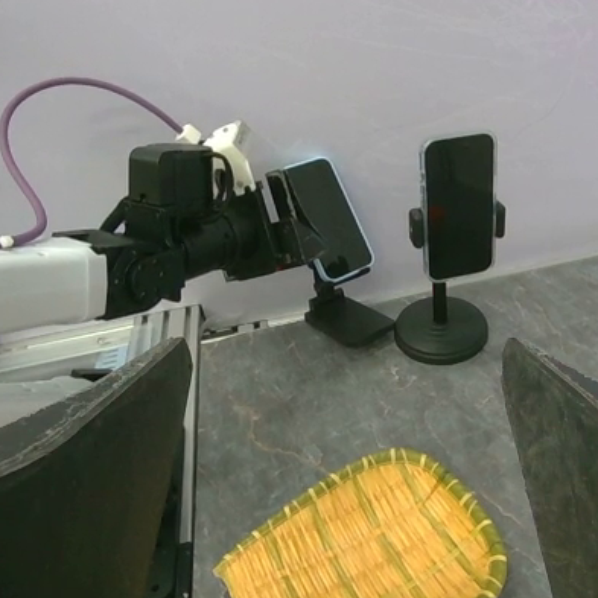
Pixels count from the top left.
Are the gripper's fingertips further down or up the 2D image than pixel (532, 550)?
up
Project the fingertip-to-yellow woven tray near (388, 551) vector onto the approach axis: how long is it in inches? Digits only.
2.5
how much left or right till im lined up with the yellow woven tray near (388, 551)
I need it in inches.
right by 1.3
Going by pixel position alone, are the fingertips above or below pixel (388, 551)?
above
